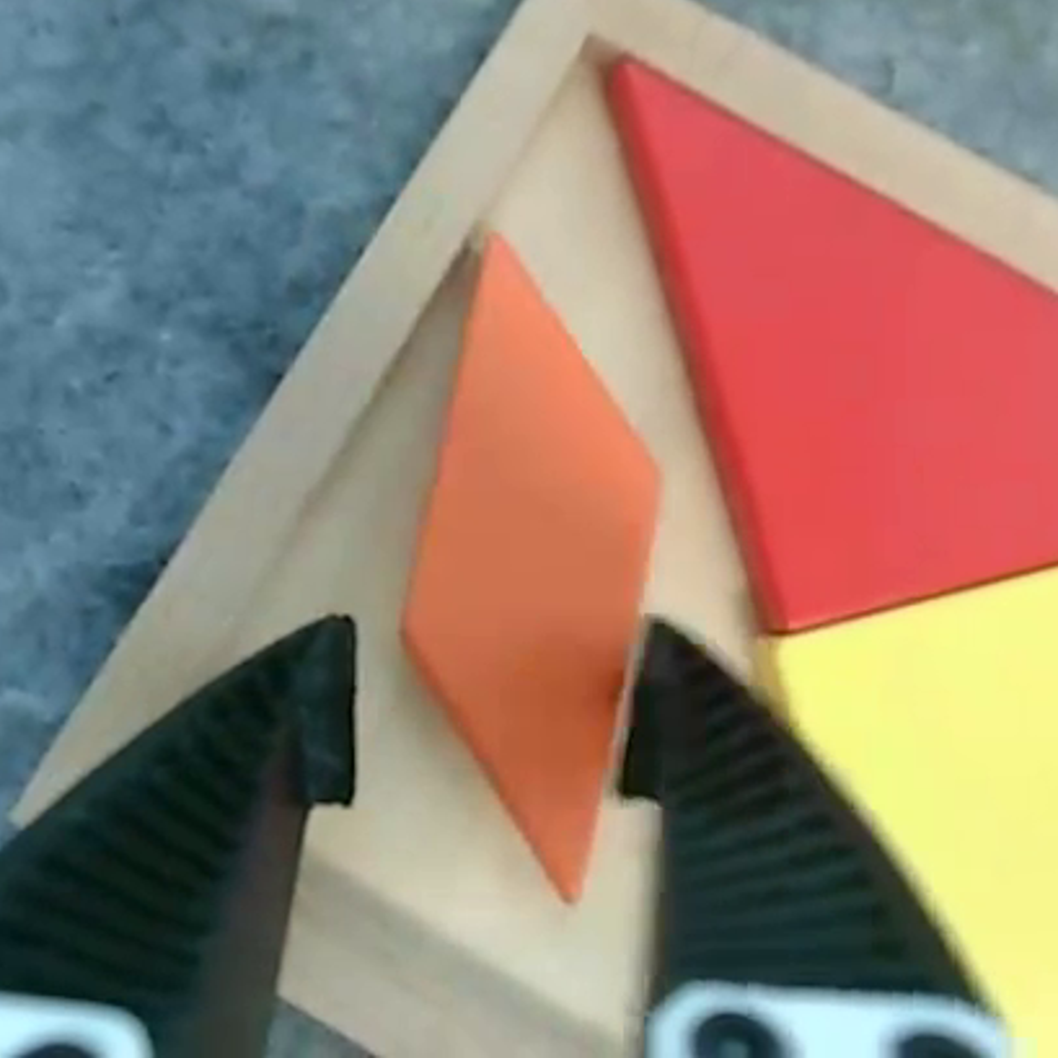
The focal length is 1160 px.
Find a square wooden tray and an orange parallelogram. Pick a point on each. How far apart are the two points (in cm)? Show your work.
Square wooden tray: at (314, 425), depth ≈ 13.4 cm
Orange parallelogram: at (536, 567), depth ≈ 12.9 cm
Offset in the image plane ≈ 3.0 cm
Depth offset = 13.4 − 12.9 = 0.5 cm
Distance = √(offset in the image plane² + depth offset²) = √(3.0² + 0.5²) = 3.0 cm
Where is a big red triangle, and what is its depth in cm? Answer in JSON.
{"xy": [909, 438], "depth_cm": 13.1}
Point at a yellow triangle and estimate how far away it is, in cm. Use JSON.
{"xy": [997, 772], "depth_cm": 12.7}
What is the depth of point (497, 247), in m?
0.134
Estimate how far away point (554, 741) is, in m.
0.126
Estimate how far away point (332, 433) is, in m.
0.135
